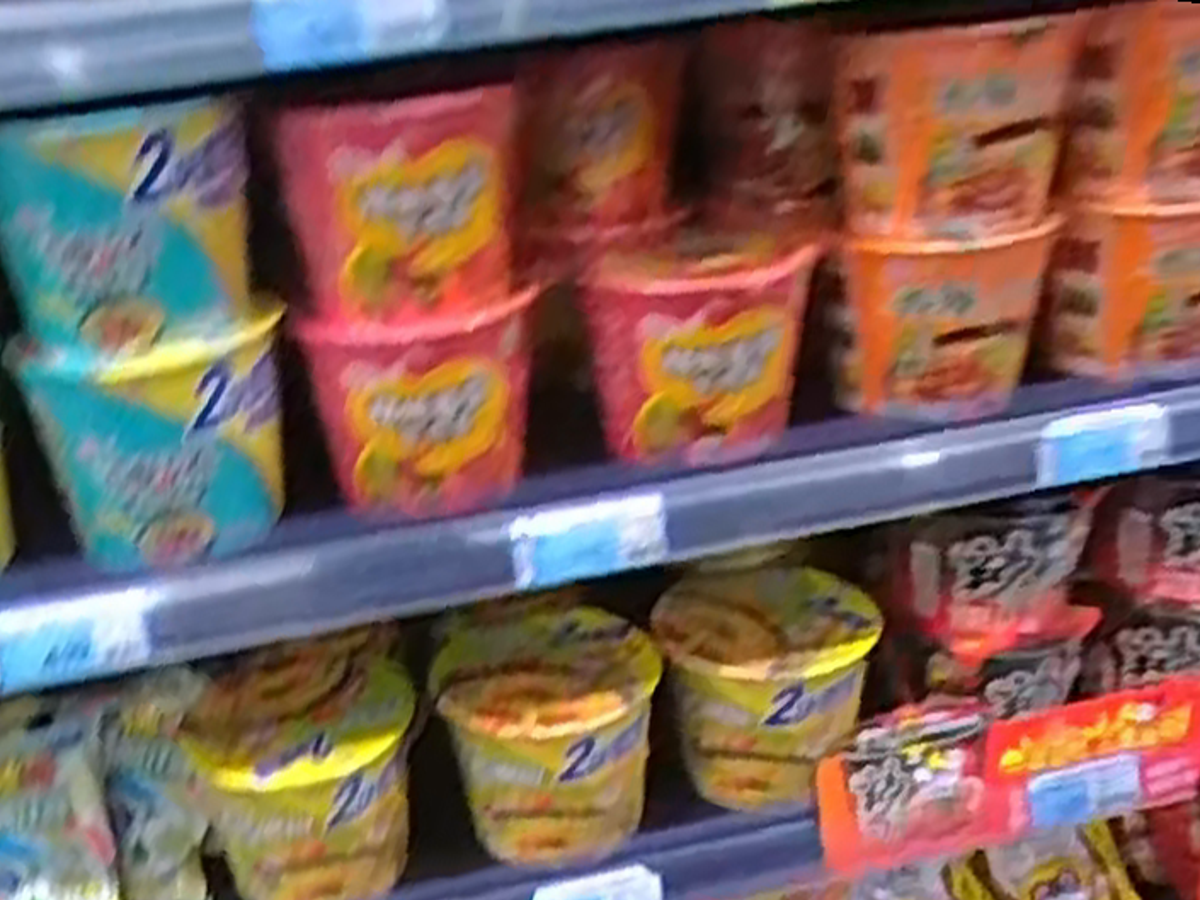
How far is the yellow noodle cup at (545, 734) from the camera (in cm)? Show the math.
Endpoints: (543, 607), (543, 865)
True size ≈ 16.1 cm
Size in pixels = 865 − 607 = 258 px
Focal length ≈ 1280 px
Depth = focal length × true size ÷ size in pixels = 1280 × 16.1 ÷ 258 = 79.9 cm
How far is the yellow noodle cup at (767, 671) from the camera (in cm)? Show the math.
Endpoints: (767, 561), (765, 808)
True size ≈ 15.7 cm
Size in pixels = √((767 − 765)² + (808 − 561)²) = 247 px
Depth = focal length × true size ÷ size in pixels = 1280 × 15.7 ÷ 247 = 81.4 cm
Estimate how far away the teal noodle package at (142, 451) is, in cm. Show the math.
Endpoints: (2, 360), (278, 360)
True size ≈ 13.6 cm
Size in pixels = 278 − 2 = 276 px
Depth = focal length × true size ÷ size in pixels = 1280 × 13.6 ÷ 276 = 63.1 cm
